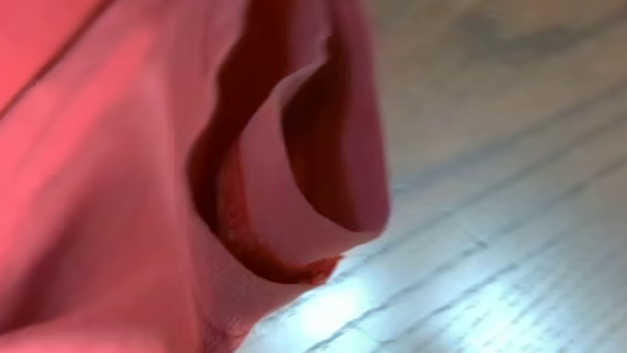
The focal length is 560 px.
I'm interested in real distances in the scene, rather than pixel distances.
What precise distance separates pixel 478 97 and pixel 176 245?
12.4cm

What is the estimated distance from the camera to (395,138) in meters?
0.206

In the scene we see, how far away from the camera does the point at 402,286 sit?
0.730 feet

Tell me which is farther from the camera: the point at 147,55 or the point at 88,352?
the point at 88,352

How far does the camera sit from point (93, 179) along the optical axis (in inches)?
8.26

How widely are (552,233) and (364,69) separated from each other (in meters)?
0.100

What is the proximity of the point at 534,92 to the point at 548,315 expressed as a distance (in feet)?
0.315

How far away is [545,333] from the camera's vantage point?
0.744 feet

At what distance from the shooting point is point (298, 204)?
20.8cm

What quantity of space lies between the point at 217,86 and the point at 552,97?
0.120m

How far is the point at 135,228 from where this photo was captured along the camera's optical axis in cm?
21.6

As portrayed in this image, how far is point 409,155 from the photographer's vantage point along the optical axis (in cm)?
20.8

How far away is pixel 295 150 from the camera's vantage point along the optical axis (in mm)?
206

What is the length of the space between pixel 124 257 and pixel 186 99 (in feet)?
0.215

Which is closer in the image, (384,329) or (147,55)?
(147,55)

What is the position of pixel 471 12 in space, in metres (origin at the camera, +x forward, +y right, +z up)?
(0.193, 0.055, 0.057)

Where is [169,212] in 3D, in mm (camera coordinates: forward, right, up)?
(213, -52, -14)

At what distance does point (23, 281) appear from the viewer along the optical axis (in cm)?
22.0

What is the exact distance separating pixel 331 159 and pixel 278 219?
1.17 inches

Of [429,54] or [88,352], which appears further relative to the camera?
[88,352]

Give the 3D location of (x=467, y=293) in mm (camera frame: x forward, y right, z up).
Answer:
(222, 64, -48)
